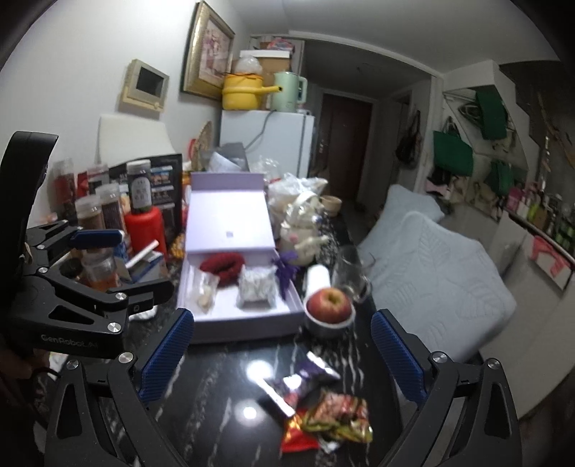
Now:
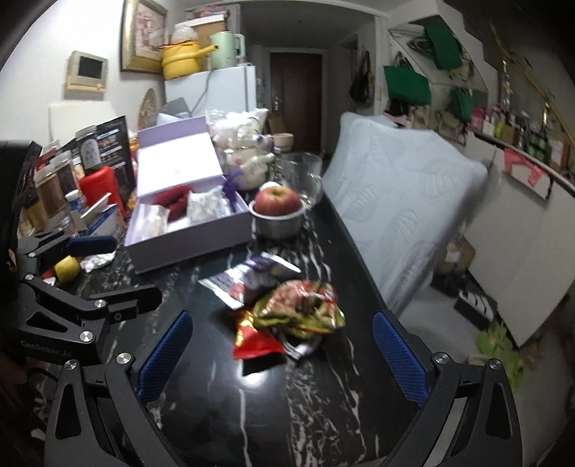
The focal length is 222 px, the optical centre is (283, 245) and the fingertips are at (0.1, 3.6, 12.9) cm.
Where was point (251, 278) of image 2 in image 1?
[303, 388]
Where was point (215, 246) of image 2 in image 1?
[264, 333]
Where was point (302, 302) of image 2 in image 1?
[342, 416]
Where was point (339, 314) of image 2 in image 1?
[368, 429]
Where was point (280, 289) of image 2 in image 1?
[327, 402]
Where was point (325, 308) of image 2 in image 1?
[359, 423]
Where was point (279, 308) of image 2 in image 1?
[324, 418]
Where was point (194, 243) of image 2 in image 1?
[245, 329]
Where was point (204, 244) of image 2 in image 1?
[254, 331]
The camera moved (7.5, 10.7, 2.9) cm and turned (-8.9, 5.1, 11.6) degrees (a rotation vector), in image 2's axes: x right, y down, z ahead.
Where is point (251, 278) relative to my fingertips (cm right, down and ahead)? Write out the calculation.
Same point in image 1: (303, 388)
Lens distortion: too large to triangulate
Depth by eye ≈ 25.7 cm
Right of the camera ≈ -3.7 cm
Down from the camera ≈ 4.0 cm
Offset = (right, down, depth) - fingertips = (-3.7, 4.0, 25.7) - (0.1, 3.6, 12.9) = (-3.8, 0.4, 12.8) cm
Between the fingers? no
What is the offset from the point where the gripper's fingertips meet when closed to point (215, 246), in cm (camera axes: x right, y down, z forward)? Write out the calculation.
Same point in image 1: (264, 333)
Lens distortion: too large to triangulate
Depth by eye ≈ 36.9 cm
Right of the camera ≈ -11.6 cm
Down from the camera ≈ 0.2 cm
Offset = (right, down, depth) - fingertips = (-11.6, 0.2, 36.9) - (0.1, 3.6, 12.9) = (-11.7, -3.4, 24.0) cm
Between the fingers? no
